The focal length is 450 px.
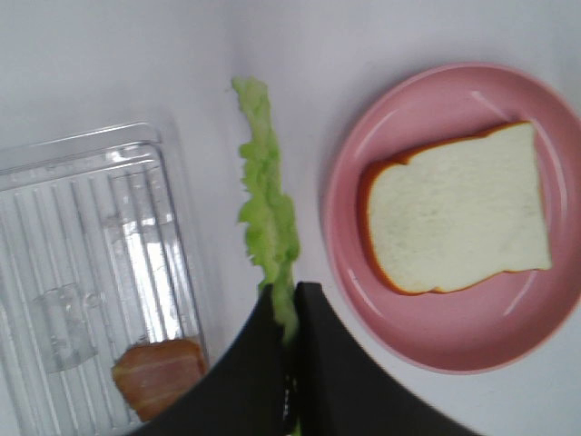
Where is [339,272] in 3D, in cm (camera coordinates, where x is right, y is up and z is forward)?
(3.4, -4.9, 29.6)

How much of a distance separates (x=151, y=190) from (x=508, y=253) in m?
0.25

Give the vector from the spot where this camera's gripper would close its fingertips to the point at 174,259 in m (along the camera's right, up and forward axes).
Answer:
(-0.076, -0.009, 0.178)

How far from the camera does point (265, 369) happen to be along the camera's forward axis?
0.255 feet

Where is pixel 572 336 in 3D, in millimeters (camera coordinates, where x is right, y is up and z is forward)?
(225, -110, 358)

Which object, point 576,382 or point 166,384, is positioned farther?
point 576,382

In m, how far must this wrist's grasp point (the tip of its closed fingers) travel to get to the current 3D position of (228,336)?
0.20

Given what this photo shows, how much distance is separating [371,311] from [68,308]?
0.20 meters

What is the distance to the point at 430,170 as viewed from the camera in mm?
301

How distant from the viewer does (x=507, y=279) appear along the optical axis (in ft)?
1.11

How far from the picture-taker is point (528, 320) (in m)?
0.33

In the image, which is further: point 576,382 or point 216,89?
point 576,382

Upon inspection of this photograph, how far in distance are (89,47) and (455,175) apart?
252 millimetres

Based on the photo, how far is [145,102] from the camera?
0.29 meters

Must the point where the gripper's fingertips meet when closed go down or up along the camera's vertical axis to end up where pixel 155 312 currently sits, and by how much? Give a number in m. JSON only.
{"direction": "down", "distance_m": 0.043}

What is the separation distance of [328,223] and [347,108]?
0.09 meters

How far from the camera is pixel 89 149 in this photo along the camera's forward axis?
11.29 inches

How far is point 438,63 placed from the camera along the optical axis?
32.7 centimetres

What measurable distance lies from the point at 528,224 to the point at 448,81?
116 millimetres

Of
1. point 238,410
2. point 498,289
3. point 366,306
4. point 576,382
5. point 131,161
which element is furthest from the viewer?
point 576,382

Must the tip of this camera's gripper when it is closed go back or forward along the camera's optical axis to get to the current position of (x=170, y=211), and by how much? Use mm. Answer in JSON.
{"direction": "forward", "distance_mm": 176}

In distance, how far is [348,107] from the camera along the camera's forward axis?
1.038ft

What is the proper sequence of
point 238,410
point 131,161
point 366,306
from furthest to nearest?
point 366,306 → point 131,161 → point 238,410

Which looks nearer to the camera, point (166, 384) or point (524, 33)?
point (166, 384)

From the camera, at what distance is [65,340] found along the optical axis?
288 mm

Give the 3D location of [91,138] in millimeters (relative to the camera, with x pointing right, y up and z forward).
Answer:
(-126, 38, 287)

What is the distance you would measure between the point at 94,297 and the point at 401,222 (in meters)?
0.21
